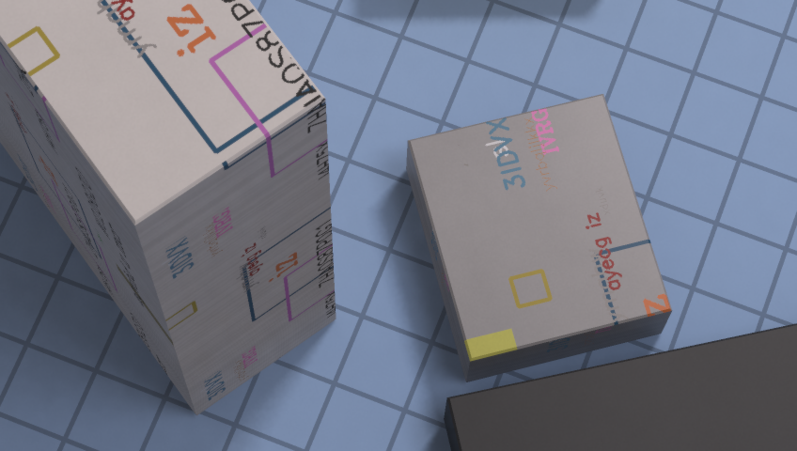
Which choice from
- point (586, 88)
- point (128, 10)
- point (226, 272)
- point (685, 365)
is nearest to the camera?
point (128, 10)

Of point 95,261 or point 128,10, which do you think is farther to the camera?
point 95,261

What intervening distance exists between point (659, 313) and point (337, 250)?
4.77 inches

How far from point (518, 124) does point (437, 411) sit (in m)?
0.107

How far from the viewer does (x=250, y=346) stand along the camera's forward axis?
0.706 metres

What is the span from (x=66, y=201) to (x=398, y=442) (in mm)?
150

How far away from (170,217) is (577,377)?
0.208 meters

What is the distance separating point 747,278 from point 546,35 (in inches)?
4.74

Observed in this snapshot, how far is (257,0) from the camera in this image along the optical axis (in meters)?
0.791

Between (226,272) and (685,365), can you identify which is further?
(685,365)

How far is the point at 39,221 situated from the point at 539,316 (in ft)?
0.619

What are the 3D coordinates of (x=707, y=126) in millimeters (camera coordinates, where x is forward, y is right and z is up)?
(777, 116, 37)

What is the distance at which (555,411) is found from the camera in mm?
706

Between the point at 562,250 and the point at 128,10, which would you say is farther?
the point at 562,250

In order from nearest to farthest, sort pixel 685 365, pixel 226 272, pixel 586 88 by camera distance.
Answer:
pixel 226 272 < pixel 685 365 < pixel 586 88

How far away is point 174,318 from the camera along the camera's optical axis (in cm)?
62.6

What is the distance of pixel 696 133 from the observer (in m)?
0.775

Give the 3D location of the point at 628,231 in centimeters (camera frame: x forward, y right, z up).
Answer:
(73.0, 8.1, -0.2)

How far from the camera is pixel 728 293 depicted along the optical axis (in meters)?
0.755

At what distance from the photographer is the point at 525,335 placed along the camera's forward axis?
2.352 feet

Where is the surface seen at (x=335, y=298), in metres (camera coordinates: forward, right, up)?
(0.752, -0.023, -0.027)

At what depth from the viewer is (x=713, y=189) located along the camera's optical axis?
76.8 centimetres

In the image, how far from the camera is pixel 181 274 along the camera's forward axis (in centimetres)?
59.7
